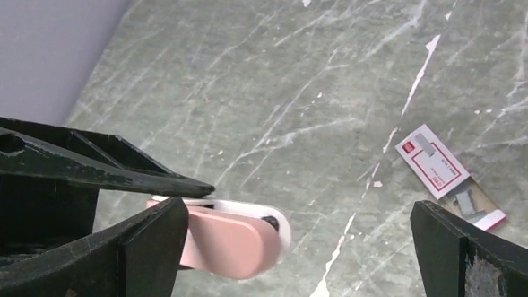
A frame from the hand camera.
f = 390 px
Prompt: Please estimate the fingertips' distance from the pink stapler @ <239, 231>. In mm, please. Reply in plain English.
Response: Measured at the fingertips, my distance to the pink stapler @ <239, 231> is 24 mm.

